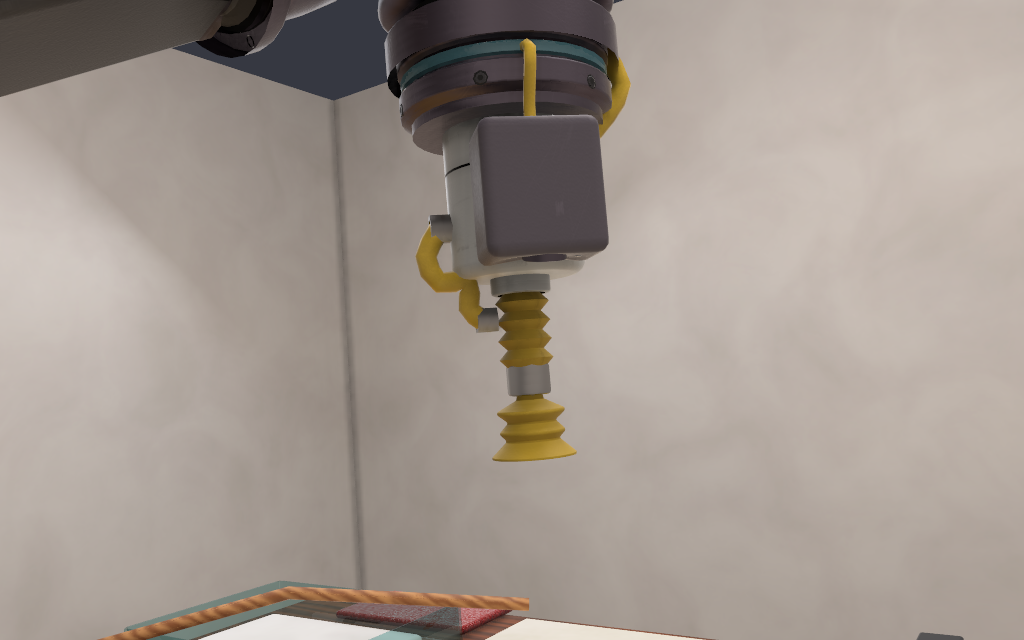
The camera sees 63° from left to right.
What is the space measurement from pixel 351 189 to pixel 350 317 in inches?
21.11

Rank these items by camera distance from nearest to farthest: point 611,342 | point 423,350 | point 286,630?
point 286,630 < point 611,342 < point 423,350

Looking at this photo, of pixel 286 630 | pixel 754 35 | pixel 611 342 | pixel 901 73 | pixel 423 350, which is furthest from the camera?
pixel 423 350

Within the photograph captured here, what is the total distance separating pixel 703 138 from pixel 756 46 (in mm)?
310

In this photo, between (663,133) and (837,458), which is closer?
(837,458)

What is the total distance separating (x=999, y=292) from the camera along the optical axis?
85.16 inches

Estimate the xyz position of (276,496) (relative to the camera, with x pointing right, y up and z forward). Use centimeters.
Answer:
(-87.7, -65.7, 309.7)

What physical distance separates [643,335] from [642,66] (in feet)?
2.913

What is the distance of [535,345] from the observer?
0.793ft

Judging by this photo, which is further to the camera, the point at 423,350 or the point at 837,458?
the point at 423,350

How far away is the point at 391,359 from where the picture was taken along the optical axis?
333.8cm

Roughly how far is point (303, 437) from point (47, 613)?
42.00 inches

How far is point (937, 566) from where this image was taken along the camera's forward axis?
2231mm

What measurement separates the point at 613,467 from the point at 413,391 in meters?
0.903

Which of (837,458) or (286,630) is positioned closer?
(286,630)

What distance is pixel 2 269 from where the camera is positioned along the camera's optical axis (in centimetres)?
237.7

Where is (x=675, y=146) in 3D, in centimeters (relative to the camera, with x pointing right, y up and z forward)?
(52.6, 55.8, 267.5)

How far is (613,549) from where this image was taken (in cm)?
277.0

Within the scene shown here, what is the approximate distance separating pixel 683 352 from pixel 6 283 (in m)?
2.022

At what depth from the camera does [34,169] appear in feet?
8.135

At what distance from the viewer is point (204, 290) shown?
9.603ft

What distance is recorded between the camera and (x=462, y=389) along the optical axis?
313.5 cm

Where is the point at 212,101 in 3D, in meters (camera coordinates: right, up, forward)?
(-1.093, 0.797, 3.035)
